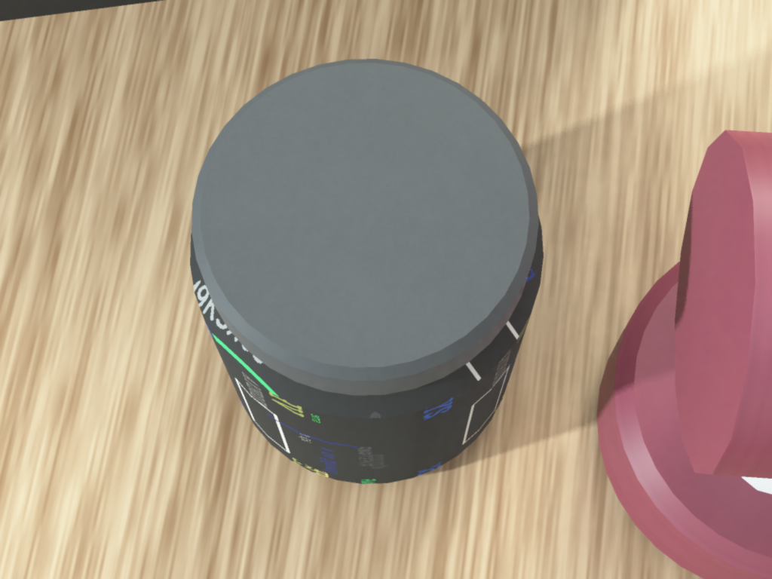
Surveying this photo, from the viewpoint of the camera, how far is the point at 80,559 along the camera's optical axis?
0.325 metres

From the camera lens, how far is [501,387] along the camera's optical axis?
11.79 inches

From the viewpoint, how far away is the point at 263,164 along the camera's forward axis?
0.254 m

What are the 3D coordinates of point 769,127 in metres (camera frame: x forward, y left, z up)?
(0.363, -0.107, 0.045)

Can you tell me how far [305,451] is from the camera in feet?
0.995

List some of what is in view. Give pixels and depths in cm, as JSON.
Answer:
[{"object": "jar", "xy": [367, 265], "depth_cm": 24.7}]

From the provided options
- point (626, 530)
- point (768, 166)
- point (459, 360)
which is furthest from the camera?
point (626, 530)

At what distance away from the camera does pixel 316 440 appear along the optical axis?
28.6cm

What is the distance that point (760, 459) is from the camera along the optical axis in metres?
0.228

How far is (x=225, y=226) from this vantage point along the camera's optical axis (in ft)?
0.818

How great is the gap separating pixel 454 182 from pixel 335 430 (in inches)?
2.31

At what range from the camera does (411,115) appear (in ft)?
0.843

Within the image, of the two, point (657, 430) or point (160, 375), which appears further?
point (160, 375)

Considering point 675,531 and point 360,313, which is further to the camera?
point 675,531

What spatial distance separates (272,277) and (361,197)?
2.3 centimetres

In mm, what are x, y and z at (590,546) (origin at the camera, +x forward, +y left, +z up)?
(326, -51, -64)

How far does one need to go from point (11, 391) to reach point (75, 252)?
0.041m

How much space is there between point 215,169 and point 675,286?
11.9 centimetres
